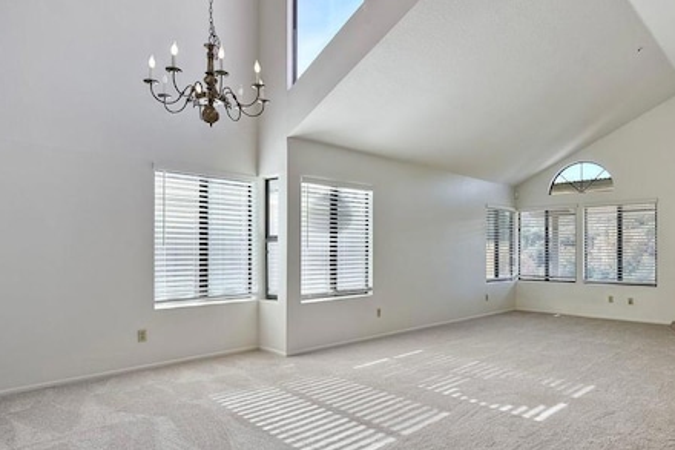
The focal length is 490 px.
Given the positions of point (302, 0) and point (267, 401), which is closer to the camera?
point (267, 401)

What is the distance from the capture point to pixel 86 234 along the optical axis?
4.68 meters

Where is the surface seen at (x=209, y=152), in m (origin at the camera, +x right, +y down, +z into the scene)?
(-1.35, -0.76, 5.56)

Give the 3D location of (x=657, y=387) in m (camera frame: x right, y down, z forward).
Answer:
(2.69, 1.36, 3.74)

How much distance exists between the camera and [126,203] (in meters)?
4.93

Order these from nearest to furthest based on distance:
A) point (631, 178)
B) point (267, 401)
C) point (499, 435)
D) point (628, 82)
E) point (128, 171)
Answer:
point (499, 435)
point (267, 401)
point (128, 171)
point (628, 82)
point (631, 178)

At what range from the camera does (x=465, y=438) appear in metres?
2.89

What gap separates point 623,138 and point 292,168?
544cm

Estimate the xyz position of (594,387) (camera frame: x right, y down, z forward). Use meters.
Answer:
(2.17, 1.37, 3.82)

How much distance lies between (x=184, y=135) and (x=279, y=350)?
8.16 ft

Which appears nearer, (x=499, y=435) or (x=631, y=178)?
(x=499, y=435)

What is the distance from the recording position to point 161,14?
209 inches

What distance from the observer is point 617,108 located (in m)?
6.74

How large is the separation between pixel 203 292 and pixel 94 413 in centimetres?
190

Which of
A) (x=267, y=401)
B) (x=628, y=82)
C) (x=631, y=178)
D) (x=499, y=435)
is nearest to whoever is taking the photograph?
(x=499, y=435)

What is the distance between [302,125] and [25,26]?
2.41m

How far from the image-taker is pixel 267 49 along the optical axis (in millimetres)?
5974

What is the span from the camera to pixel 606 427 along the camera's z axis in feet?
9.63

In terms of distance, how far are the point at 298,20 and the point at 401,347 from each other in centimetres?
387

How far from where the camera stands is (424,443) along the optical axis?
113 inches

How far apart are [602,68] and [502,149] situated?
1794mm

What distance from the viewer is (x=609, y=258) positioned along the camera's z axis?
7.60 m

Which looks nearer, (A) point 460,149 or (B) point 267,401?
(B) point 267,401
